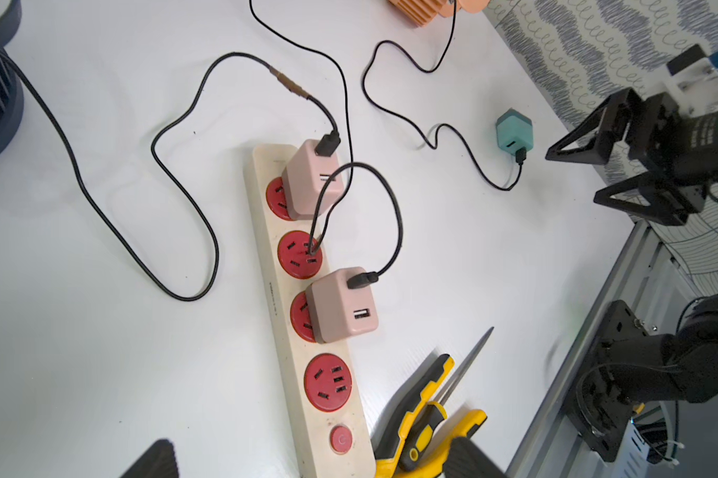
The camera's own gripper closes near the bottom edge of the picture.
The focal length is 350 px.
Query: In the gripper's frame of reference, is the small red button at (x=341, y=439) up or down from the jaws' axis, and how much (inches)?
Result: Down by 4.6 in.
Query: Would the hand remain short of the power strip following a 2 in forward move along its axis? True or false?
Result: True.
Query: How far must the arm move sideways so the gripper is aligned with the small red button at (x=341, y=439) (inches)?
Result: Right by 0.7 in.
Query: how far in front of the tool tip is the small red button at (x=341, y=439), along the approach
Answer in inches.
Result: Approx. 3.7 in.
